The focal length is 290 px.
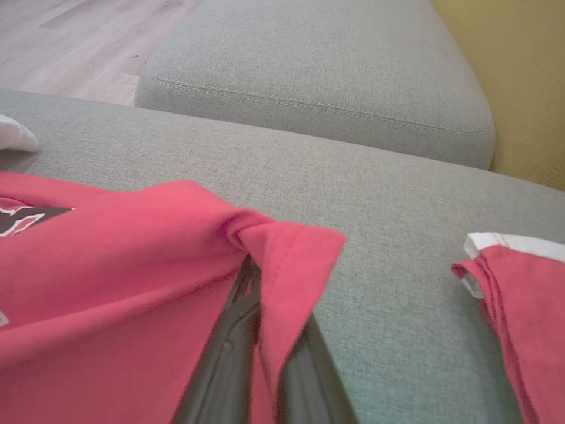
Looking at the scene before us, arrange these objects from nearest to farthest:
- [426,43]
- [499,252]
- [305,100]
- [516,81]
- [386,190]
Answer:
[499,252]
[386,190]
[305,100]
[516,81]
[426,43]

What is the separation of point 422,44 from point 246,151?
44.0cm

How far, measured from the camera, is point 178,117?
29.4cm

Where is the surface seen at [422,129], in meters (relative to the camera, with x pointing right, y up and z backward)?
(0.187, 0.110, -0.406)

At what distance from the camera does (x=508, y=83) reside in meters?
0.473

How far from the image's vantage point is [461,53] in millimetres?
555

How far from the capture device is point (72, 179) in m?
0.201

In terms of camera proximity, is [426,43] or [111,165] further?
[426,43]

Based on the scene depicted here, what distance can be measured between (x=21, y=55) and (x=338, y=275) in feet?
5.130

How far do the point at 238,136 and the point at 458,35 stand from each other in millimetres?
674

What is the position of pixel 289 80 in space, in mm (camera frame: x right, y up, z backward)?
(9, 179, -411)

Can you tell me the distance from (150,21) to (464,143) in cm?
156.4

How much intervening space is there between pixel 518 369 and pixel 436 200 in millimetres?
144

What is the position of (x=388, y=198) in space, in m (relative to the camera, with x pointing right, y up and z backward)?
(0.084, 0.011, -0.237)

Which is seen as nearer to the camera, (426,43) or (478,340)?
(478,340)

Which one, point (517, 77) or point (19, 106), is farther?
point (517, 77)

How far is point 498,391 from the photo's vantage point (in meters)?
0.146

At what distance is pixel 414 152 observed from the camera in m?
0.415

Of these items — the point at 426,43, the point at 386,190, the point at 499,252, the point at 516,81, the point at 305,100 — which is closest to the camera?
the point at 499,252

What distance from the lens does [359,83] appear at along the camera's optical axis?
0.417 meters

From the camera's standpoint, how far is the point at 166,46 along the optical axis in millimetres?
452

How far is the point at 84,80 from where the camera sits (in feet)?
3.336
